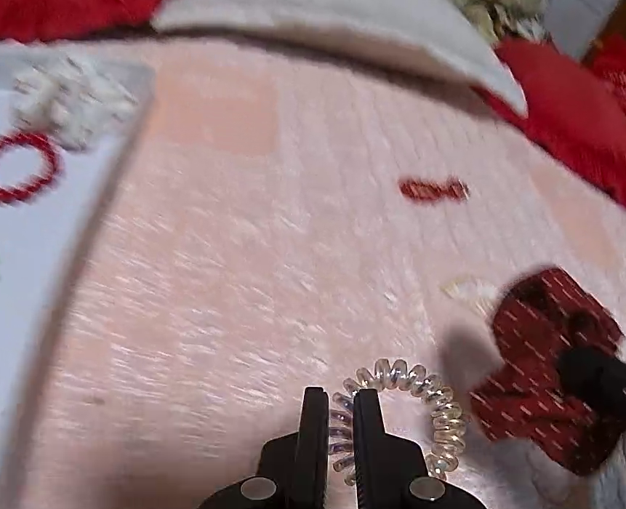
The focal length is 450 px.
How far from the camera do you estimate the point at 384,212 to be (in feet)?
1.042

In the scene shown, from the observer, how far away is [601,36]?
42.82 inches

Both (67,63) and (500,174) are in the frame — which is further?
(500,174)

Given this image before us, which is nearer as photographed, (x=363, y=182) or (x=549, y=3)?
(x=363, y=182)

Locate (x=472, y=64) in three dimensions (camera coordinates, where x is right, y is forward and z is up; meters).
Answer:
(0.176, 0.452, 0.219)

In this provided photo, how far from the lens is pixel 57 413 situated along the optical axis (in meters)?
0.159

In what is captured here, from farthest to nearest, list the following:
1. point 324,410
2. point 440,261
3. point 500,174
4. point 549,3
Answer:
point 549,3 > point 500,174 > point 440,261 > point 324,410

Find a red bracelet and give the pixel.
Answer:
(16, 168)

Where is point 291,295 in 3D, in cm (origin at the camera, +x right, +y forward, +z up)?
(-1.1, 24.1, -2.2)

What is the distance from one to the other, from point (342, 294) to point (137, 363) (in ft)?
0.391

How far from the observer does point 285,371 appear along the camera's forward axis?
0.686 ft

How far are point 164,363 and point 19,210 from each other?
0.420 ft

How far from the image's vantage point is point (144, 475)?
15.5 cm

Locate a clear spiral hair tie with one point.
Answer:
[419,379]

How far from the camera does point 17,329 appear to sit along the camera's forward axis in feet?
0.569

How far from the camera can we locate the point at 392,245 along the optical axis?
0.971 feet

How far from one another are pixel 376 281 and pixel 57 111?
232 mm

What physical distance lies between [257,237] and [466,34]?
0.378 m

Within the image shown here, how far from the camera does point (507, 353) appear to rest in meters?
0.181
